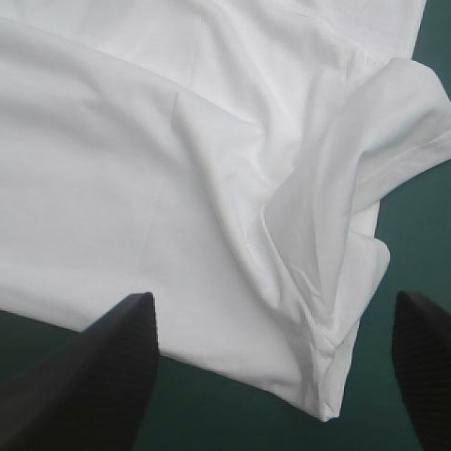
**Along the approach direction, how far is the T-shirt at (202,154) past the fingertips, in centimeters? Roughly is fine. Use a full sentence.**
Depth-wise, along the approach, the T-shirt at (202,154) lies in front of the fingers by 20 centimeters.

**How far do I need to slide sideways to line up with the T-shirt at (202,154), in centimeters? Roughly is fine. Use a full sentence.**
The arm's lateral step to align the jaws with the T-shirt at (202,154) is 4 centimeters to the left.

